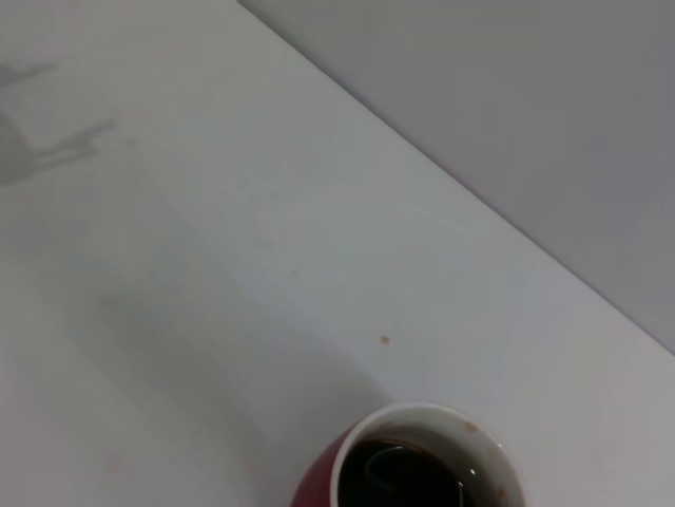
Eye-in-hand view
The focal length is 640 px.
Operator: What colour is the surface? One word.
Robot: White
Operator: Figure out whether the point near (396, 447) or pixel (373, 111) is nearer the camera.
Robot: the point near (396, 447)
Operator: I want to know how far the point near (396, 447) is from the red cup near (422, 465).
Robot: roughly 1.6 cm
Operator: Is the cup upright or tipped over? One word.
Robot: Upright
Operator: Give the depth of the red cup near (422, 465) relative to the camera.
Robot: roughly 30.2 cm
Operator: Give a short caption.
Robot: A mug of dark liquid sits on a pale surface with small stains.
